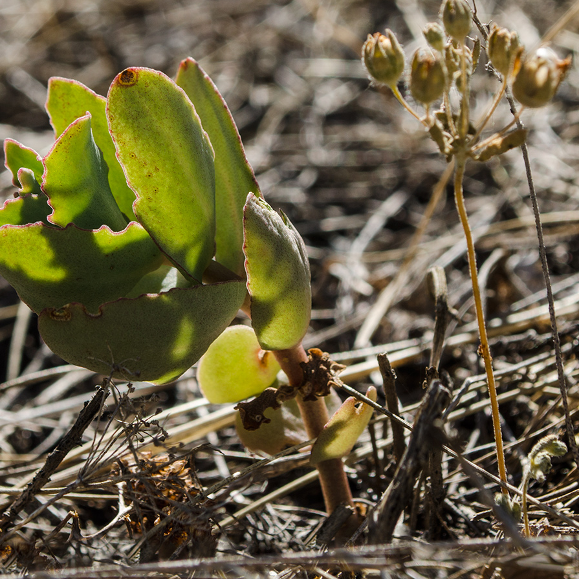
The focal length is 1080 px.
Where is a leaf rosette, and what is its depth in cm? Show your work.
Position in the image: (129, 224)
Edge pixels: (108, 373), (147, 70)
Size in the image = sqrt((147 - 108)^2 + (373 - 70)^2) = 305 px
Physical size ≈ 8.8 cm
Depth = focal length * physical size / size in the image = 1080 * 8.8 / 305 = 31.2 cm
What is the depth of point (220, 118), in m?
0.334
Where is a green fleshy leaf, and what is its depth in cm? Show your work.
Position in the image: (225, 163)
Edge pixels: (192, 59), (244, 273)
Size in the image = sqrt((244 - 192)^2 + (273 - 59)^2) = 220 px
Physical size ≈ 6.8 cm
Depth = focal length * physical size / size in the image = 1080 * 6.8 / 220 = 33.4 cm
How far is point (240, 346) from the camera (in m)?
0.337
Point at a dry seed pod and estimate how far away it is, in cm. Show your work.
Position in the image: (539, 78)
Edge pixels: (520, 102), (556, 55)
Size in the image = sqrt((556 - 520)^2 + (102 - 55)^2) = 59 px
Physical size ≈ 1.5 cm
Depth = focal length * physical size / size in the image = 1080 * 1.5 / 59 = 27.5 cm
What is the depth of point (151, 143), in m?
0.306
